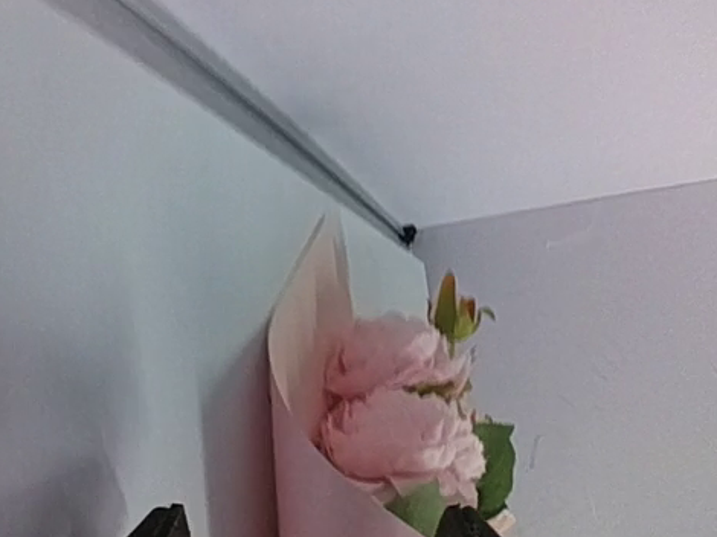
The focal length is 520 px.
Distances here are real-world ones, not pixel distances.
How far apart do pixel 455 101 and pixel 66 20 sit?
22.9cm

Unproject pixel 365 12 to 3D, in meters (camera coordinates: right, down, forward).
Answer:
(0.004, -0.103, 0.194)

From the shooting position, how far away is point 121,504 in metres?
0.10

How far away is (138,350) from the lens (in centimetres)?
11.5

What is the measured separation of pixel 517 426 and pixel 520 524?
5.28 inches

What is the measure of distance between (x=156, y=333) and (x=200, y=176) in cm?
5.8

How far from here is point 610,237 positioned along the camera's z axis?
0.62m

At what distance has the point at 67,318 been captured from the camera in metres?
0.10

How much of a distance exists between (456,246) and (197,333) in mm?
553

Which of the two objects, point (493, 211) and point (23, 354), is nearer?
point (23, 354)

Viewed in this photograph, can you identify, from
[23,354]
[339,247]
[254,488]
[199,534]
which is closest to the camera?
[23,354]

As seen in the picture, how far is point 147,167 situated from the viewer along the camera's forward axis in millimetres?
131

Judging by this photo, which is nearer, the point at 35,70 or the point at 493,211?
the point at 35,70

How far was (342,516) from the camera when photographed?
0.14 metres

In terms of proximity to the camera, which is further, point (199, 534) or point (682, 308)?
point (682, 308)

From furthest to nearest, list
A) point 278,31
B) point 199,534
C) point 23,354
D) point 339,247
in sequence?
point 339,247 > point 278,31 > point 199,534 > point 23,354

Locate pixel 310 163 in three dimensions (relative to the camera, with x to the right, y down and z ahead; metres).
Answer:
(-0.027, -0.059, 0.287)

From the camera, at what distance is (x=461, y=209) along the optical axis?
58.1 centimetres

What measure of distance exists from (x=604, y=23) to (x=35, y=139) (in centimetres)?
23.8

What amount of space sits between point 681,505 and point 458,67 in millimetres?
640

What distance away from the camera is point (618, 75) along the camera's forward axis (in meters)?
0.27

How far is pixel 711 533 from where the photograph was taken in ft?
1.75

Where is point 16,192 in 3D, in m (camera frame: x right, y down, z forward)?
(-0.066, -0.015, 0.085)
